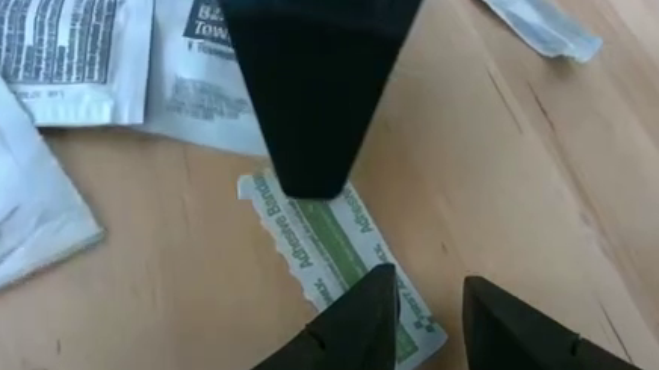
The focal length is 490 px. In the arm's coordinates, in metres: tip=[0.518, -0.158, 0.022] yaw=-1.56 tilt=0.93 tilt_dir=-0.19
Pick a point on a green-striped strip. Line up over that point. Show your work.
Green-striped strip: at (342, 254)
Going straight down, the gripper lands at: (422, 295)
Offset right in the picture ≈ -0.019 m
Offset up in the picture ≈ 0.007 m
Picture right, in the arm's axes = (cos(yaw), sin(yaw)) = (cos(-1.56), sin(-1.56)) = (0.011, -1.000)
Picture up, in the arm's axes = (-sin(yaw), cos(yaw)) = (1.000, 0.011)
Move = offset right * picture right + offset up * picture up = -0.019 * (0.011, -1.000) + 0.007 * (1.000, 0.011) = (0.007, 0.019) m
Target = tip + move = (0.518, -0.158) + (0.007, 0.019) = (0.525, -0.139) m
Distance to move = sqrt(0.007^2 + 0.019^2) = 0.02025 m
Already lined up (within 0.02 m)? 0.02025 >= 0.02, so no
